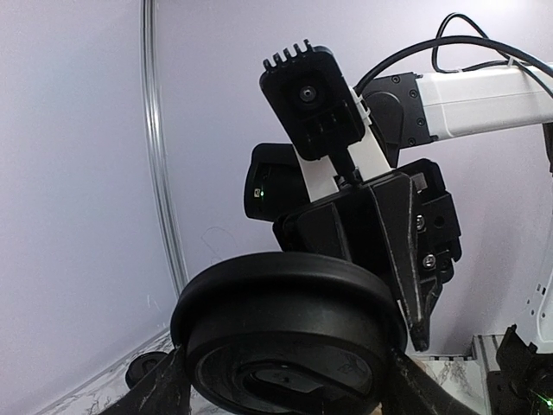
- From the camera's point of view, is the spot at pixel (39, 111) or the black lid at (289, 346) farther away? Use a full sentence.
- Comparing the spot at pixel (39, 111) and the black lid at (289, 346), the more distant object is the spot at pixel (39, 111).
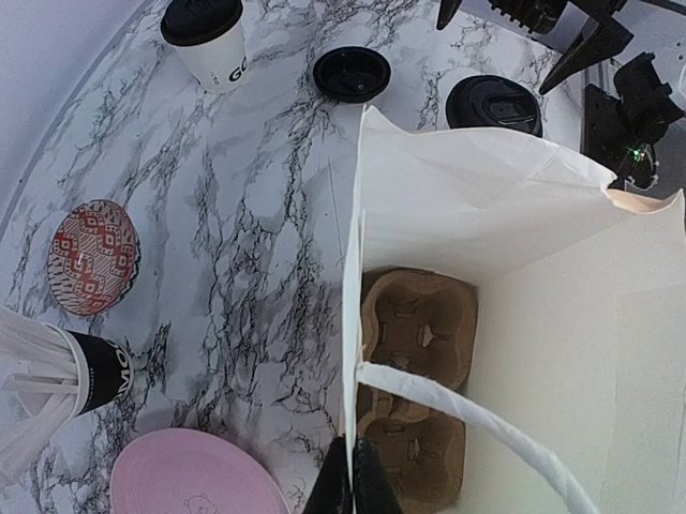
- From the camera's point of view, is the spot at pixel (457, 108) or the spot at pixel (139, 203) farther away? Use a full sentence.
- Comparing the spot at pixel (457, 108) and the spot at pixel (139, 203), the more distant object is the spot at pixel (139, 203).
